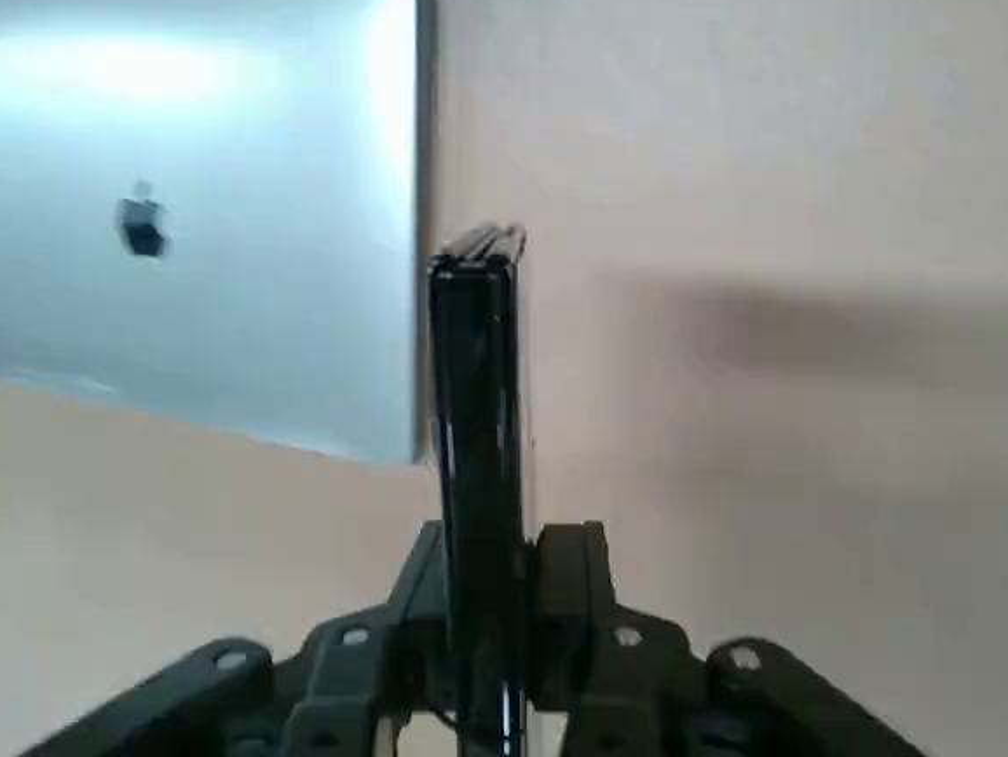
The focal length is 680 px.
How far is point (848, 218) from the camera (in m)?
0.23
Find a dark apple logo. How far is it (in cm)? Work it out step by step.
Position in the image: (140, 215)
Edges: (135, 186), (146, 255)
Size in the image = √((146 − 135)² + (255 − 186)²) = 70 px
True size ≈ 3.3 cm
Depth = focal length × true size ÷ size in the image = 680 × 3.3 ÷ 70 = 32.1 cm
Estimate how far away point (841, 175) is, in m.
0.23
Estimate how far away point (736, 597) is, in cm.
28.0
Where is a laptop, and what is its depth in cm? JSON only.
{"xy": [210, 136], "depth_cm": 30.1}
